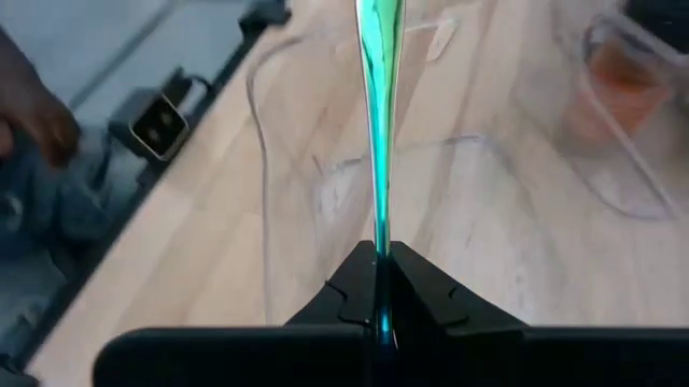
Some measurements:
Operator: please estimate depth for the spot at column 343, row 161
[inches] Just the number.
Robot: 10.9
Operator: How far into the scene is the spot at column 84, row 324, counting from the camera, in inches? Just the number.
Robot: 9.5
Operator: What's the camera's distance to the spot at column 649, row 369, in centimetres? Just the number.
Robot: 3.5
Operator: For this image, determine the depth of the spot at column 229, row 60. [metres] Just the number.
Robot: 0.370
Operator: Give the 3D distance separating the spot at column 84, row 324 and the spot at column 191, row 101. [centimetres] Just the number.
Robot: 20.0
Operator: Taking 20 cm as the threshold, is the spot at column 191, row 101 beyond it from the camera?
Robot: yes
